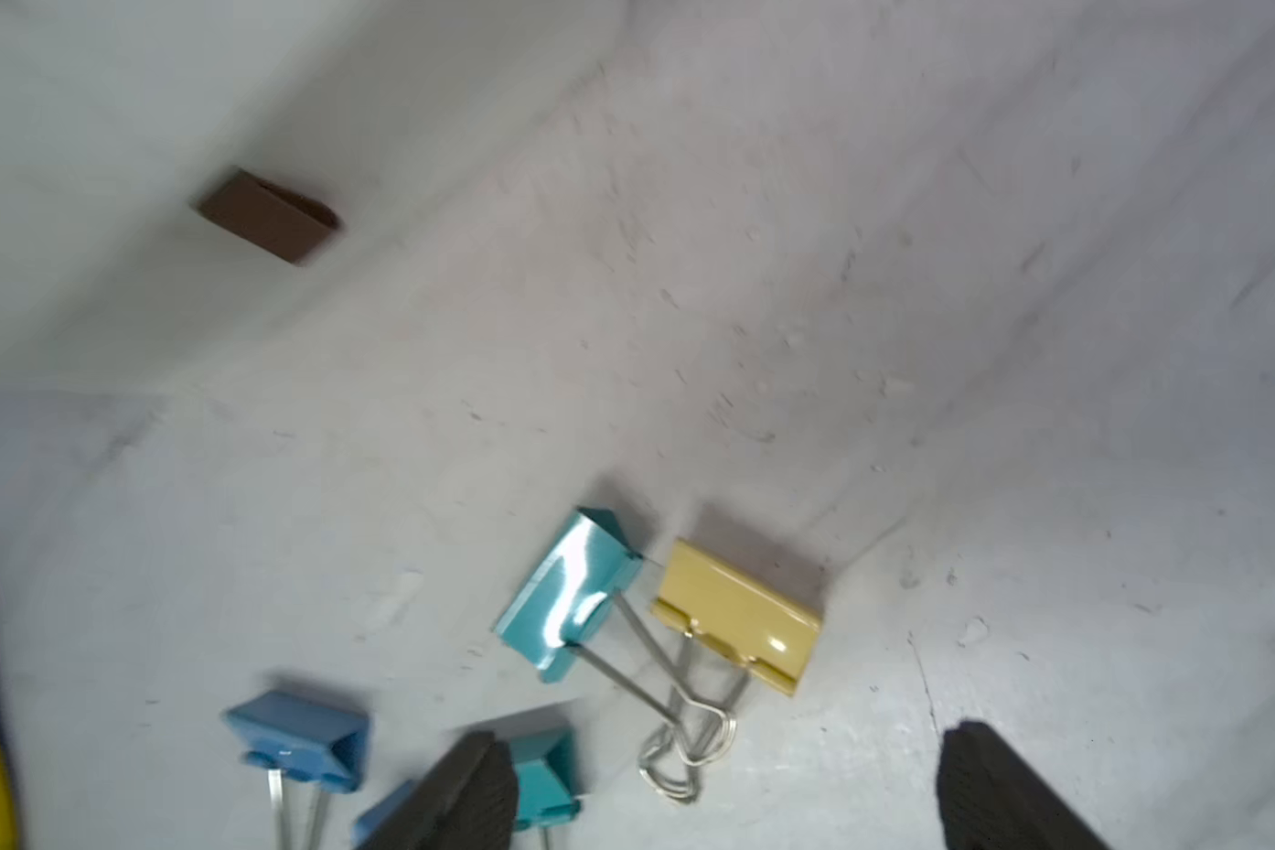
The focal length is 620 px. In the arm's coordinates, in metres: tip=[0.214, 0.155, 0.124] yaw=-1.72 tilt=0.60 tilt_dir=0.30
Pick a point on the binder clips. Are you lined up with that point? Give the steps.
Binder clips: pixel (568, 597)
Where the gripper would land if it went straight down: (813, 612)
Offset right in the image ≈ -0.082 m
Offset up in the image ≈ 0.000 m
Image right, in the arm's axes = (cos(yaw), sin(yaw)) = (cos(-1.72), sin(-1.72)) = (-0.149, -0.989)
Image up, in the arm's axes = (-sin(yaw), cos(yaw)) = (0.989, -0.149)
Move = offset right × image right + offset up × image up = -0.082 × (-0.149, -0.989) + 0.000 × (0.989, -0.149) = (0.012, 0.081) m
New position = tip + move = (0.214, 0.155) + (0.012, 0.081) = (0.226, 0.236) m
Distance to move = √(0.012² + 0.081²) = 0.082 m
Lined up (within 0.02 m)? 0.082 ≥ 0.02, so no
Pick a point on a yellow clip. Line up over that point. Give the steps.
Yellow clip: pixel (737, 615)
Where the gripper would land if it went straight down: (813, 612)
Offset right in the image ≈ -0.024 m
Offset up in the image ≈ -0.003 m
Image right, in the arm's axes = (cos(yaw), sin(yaw)) = (cos(-1.72), sin(-1.72)) = (-0.149, -0.989)
Image up, in the arm's axes = (-sin(yaw), cos(yaw)) = (0.989, -0.149)
Move = offset right × image right + offset up × image up = -0.024 × (-0.149, -0.989) + (-0.003) × (0.989, -0.149) = (0.001, 0.024) m
New position = tip + move = (0.214, 0.155) + (0.001, 0.024) = (0.215, 0.179) m
Distance to move = √(0.001² + 0.024²) = 0.024 m
Already lined up (within 0.02 m)? 0.024 ≥ 0.02, so no
